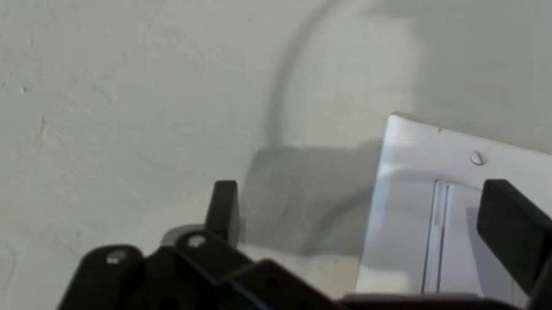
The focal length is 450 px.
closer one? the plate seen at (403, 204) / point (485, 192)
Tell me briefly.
That's point (485, 192).
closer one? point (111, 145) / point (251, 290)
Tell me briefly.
That's point (251, 290).
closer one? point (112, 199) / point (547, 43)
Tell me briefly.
That's point (112, 199).
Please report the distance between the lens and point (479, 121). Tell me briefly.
The camera is 0.211 m from point (479, 121).
